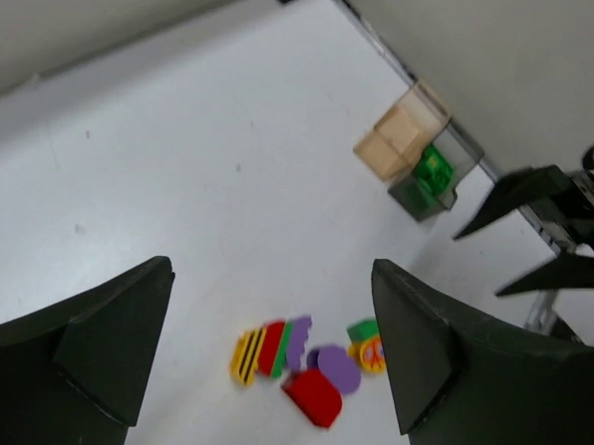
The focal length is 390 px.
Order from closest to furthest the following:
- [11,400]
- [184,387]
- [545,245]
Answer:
[11,400], [184,387], [545,245]

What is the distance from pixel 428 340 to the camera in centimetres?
9.1

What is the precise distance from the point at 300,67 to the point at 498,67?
364mm

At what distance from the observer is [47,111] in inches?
17.28

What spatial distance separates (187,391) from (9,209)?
0.872ft

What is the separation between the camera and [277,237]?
510 millimetres

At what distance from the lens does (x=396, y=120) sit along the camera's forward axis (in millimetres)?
676

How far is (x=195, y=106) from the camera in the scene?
20.62 inches

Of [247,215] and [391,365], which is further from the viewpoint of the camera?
[247,215]

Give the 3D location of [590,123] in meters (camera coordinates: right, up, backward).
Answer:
(0.491, 0.165, -0.666)

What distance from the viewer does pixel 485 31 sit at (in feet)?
2.241

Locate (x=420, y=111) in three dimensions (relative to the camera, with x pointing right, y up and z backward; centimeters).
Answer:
(21.0, 18.9, -67.4)

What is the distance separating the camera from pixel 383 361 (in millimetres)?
481

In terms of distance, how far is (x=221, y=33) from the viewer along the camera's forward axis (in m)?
0.582

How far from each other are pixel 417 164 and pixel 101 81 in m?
0.440

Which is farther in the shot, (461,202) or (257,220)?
(461,202)

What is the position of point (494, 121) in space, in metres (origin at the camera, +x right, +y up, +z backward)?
(0.383, 0.195, -0.766)

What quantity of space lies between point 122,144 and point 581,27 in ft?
2.246

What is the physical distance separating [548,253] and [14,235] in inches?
32.70

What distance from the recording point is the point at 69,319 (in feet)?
0.278

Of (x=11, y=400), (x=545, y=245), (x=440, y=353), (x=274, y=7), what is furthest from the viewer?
(x=545, y=245)

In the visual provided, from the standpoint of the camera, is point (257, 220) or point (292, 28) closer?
point (257, 220)

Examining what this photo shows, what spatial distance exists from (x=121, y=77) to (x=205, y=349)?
0.356 m
